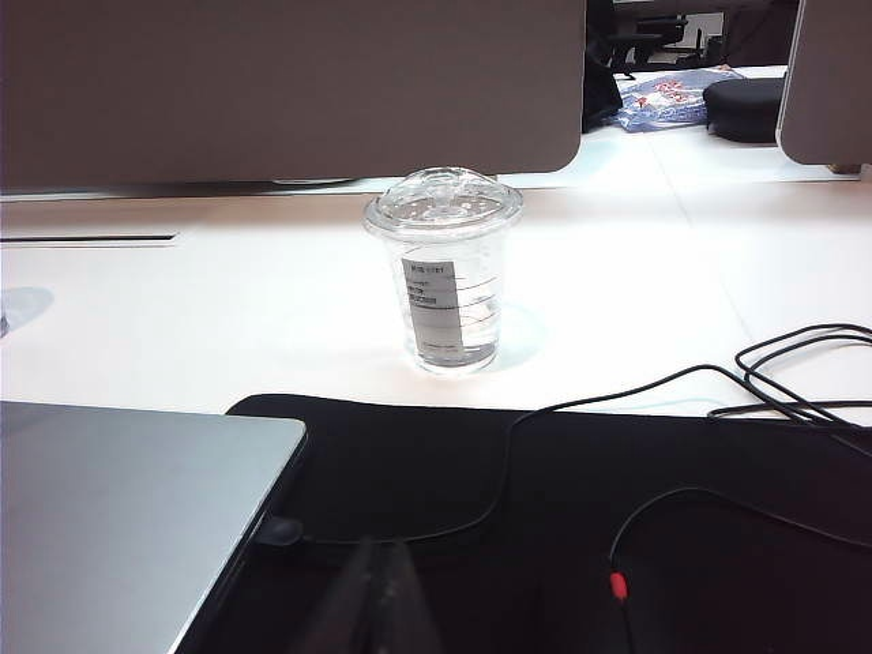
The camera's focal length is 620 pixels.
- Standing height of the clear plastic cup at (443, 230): 4.5 inches
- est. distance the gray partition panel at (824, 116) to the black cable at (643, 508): 20.7 inches
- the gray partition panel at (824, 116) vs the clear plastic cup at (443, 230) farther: the gray partition panel
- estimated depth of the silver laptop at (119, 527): 10.8 inches
